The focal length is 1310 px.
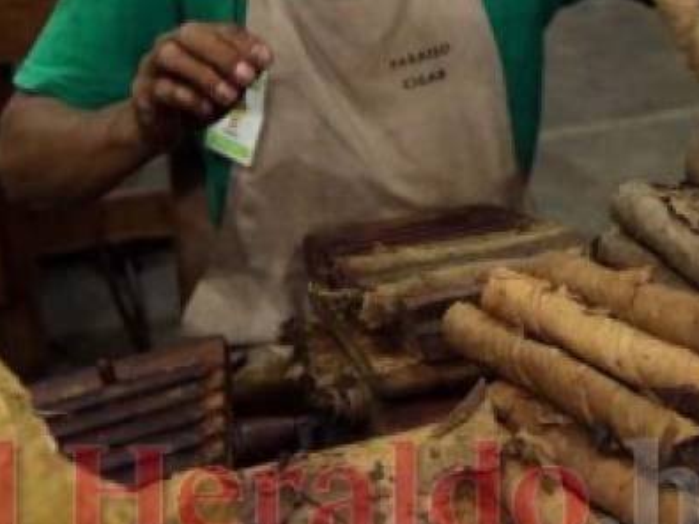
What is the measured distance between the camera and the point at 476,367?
1.32m

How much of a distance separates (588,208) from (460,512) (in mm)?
3168

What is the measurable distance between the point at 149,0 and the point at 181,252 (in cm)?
49

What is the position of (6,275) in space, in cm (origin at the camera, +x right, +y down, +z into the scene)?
(-86, 3, 344)

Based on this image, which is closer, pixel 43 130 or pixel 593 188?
pixel 43 130

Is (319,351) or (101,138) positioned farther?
(101,138)

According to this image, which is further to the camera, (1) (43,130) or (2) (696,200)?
(1) (43,130)

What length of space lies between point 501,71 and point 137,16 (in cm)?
57

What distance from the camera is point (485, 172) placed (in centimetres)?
211

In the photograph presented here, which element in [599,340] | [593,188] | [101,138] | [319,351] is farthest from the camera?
[593,188]

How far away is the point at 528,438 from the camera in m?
1.09

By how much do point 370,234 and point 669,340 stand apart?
0.73 metres

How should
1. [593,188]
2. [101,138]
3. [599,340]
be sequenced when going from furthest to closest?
[593,188], [101,138], [599,340]

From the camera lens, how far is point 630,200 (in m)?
1.19

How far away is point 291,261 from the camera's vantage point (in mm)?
2055

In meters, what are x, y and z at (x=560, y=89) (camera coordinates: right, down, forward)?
(0.83, -0.68, 5.09)

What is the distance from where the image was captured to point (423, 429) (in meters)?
1.24

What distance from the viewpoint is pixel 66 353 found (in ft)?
12.3

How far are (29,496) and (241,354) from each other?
3.03ft

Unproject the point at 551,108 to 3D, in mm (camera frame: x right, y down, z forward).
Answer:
(768, -582, 4939)

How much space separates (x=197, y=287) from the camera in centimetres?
217

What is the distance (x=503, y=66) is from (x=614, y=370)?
1.13 metres

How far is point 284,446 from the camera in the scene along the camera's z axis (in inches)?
56.7
